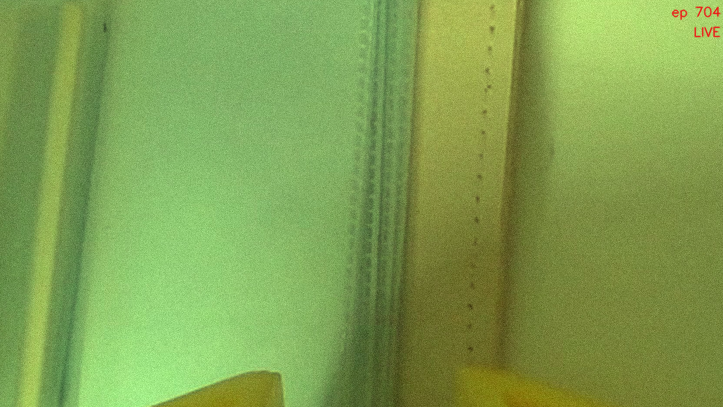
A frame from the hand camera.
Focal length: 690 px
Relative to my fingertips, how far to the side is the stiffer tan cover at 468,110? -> From here, 14 millimeters right.
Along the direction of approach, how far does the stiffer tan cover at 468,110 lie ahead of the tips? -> 21 millimeters from the fingertips.
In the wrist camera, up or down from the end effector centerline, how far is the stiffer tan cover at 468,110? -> Approximately 34 millimeters up.
